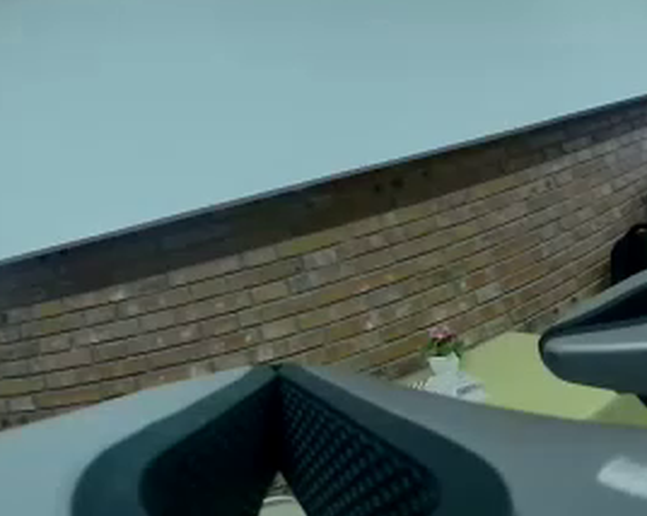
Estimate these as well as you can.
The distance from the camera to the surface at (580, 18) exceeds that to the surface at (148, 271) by 314 mm.
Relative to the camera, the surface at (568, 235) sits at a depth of 1380 mm.
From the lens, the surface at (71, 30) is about 895 mm away.
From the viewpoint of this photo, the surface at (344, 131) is 1072 mm away.
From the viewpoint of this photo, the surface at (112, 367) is 1016 mm away.
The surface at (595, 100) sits 1324 mm from the camera.
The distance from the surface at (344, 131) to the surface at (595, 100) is 1174 mm.
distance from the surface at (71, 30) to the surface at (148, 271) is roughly 887 mm
